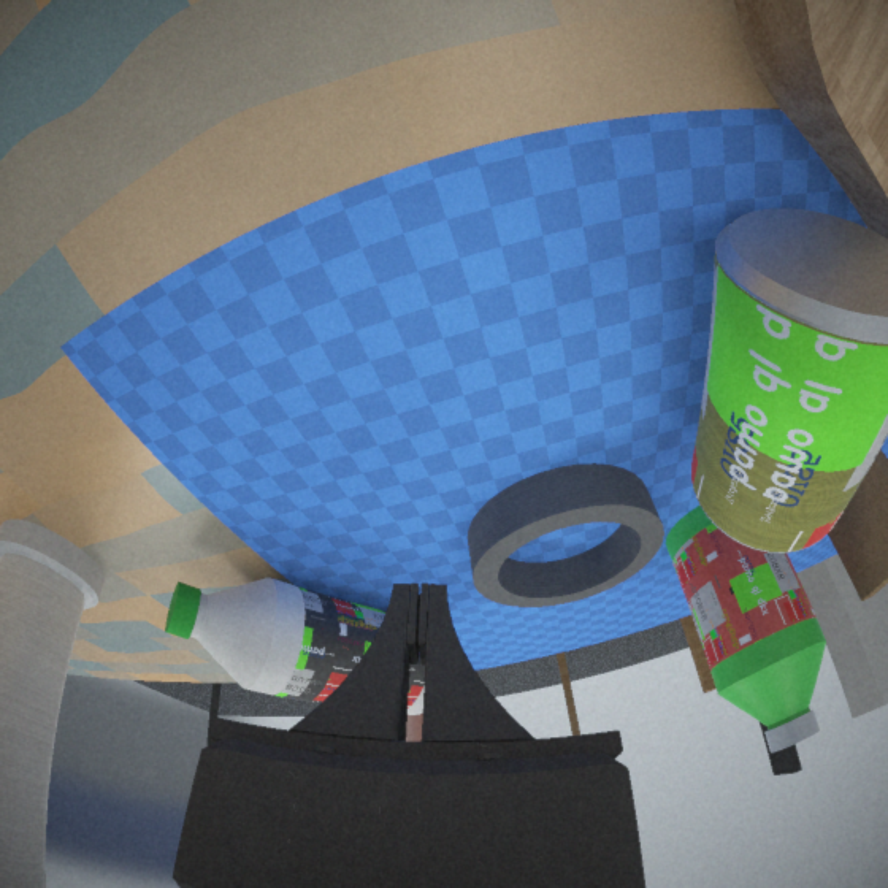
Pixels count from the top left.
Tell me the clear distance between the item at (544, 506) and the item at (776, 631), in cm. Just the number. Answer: 2.9
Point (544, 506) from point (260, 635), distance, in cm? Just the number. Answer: 15.6
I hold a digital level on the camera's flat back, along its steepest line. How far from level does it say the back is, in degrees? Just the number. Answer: 46
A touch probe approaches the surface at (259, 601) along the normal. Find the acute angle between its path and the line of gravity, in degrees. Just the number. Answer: 76
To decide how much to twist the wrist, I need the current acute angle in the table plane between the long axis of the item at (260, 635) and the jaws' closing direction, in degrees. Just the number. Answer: 41
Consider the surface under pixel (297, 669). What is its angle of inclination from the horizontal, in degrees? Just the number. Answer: 44
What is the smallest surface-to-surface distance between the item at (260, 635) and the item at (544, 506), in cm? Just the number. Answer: 6.0
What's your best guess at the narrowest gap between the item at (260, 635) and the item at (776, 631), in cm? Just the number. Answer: 15.5
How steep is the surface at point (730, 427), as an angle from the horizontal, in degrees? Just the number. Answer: 79
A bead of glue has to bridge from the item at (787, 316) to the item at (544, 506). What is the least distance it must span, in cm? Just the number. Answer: 2.6
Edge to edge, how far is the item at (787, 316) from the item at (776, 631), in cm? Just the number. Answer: 6.3
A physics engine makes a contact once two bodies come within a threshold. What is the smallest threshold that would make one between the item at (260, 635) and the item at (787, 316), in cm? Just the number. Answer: 18.5
